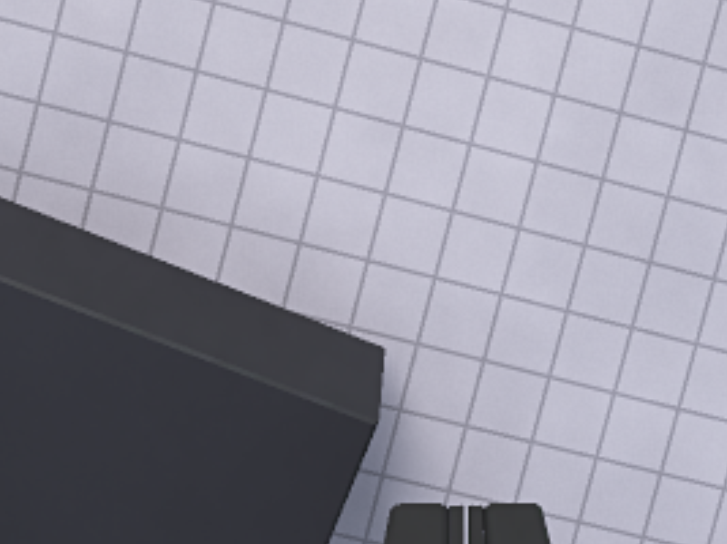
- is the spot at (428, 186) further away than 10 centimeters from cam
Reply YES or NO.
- YES
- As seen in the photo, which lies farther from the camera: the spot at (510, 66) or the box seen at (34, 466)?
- the spot at (510, 66)
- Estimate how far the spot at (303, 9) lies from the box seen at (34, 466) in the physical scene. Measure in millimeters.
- approximately 123 millimeters
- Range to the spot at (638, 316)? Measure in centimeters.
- approximately 24.3 centimeters
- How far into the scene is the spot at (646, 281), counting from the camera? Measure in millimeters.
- approximately 242 millimeters
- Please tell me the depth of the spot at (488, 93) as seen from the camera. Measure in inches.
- approximately 9.3 inches
